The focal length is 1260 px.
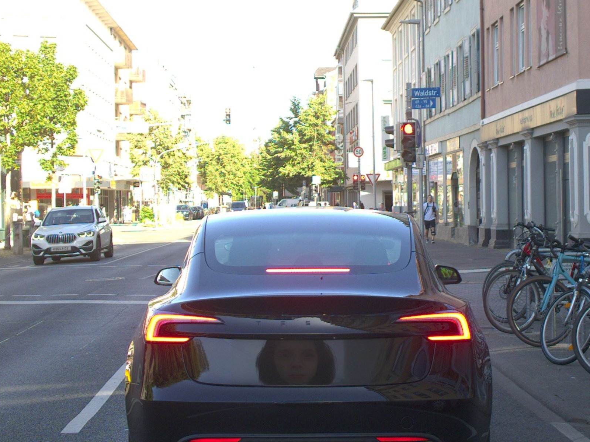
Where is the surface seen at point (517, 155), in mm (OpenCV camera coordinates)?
(6566, -1920, 37168)

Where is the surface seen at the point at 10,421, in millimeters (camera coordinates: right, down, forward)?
(-1964, 1381, 8748)

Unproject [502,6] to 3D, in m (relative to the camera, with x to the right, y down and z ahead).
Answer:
(6.26, -6.43, 38.09)

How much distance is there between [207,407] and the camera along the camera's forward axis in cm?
568

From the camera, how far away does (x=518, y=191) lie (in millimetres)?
37208

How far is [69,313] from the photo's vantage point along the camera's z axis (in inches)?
681

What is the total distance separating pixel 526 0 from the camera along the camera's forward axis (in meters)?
34.2

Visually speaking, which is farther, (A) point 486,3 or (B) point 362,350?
(A) point 486,3

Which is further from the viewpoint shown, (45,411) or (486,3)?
(486,3)

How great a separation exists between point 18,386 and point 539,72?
79.9 ft

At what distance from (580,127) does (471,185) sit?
20686 mm

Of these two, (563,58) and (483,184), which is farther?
(483,184)

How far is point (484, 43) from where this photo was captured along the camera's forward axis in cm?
4199

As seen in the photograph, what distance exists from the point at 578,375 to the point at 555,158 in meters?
22.2

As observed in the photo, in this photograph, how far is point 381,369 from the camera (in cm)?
572

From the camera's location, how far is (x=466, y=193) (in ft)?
160

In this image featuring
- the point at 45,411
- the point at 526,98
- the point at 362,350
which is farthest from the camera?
the point at 526,98

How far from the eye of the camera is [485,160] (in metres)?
42.5

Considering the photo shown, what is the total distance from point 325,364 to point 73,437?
119 inches

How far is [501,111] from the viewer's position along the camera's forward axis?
3845 cm

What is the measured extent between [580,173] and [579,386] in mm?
18117

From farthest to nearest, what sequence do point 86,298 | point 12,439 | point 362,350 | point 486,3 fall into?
point 486,3 → point 86,298 → point 12,439 → point 362,350

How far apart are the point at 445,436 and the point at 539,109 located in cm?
2761
